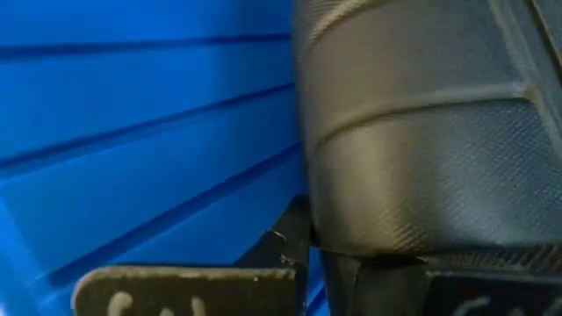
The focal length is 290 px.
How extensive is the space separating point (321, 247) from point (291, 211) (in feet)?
0.045

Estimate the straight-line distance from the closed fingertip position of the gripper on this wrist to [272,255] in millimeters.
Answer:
49

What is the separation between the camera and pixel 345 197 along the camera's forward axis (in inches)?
2.98

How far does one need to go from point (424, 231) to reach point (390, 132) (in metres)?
0.024

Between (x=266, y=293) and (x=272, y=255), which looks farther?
(x=272, y=255)

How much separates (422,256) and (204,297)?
50 mm

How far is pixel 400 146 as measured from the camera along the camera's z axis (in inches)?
2.71

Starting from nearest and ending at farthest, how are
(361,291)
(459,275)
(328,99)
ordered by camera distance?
(459,275) → (361,291) → (328,99)

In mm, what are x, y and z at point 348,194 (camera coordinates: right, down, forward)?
(17, 9, 75)

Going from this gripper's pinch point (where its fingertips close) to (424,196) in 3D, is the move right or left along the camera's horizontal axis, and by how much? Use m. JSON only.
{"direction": "right", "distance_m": 0.022}

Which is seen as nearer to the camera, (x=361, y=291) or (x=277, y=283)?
(x=277, y=283)

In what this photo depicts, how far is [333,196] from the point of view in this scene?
0.079 m

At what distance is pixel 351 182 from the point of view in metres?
0.075

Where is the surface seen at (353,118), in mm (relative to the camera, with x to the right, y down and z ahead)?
(19, -11, 77)

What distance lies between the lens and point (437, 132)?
0.067 meters

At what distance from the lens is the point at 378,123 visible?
72 mm

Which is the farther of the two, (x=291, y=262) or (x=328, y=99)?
(x=328, y=99)

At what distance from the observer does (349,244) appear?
2.63 inches

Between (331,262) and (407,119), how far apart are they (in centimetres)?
4.1

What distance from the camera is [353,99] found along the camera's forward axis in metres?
0.077

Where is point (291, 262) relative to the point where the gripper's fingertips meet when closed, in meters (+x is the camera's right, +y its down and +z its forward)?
(-0.008, 0.002, -0.051)

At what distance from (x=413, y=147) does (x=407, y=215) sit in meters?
0.016

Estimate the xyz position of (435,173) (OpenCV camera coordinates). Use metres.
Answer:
(0.035, 0.003, 0.066)

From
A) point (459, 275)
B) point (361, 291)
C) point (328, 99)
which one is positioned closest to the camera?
point (459, 275)

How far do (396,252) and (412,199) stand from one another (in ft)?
0.042

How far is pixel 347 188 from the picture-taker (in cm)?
7.6
